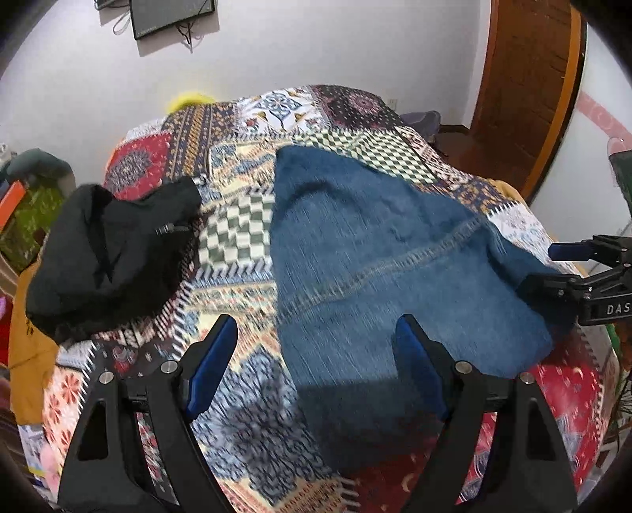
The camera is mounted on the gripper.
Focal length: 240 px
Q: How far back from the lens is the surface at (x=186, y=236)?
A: 239 mm
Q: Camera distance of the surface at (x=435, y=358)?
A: 76 mm
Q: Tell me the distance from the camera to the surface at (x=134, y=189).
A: 330 mm
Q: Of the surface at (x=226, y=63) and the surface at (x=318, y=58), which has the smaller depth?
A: The surface at (x=226, y=63)
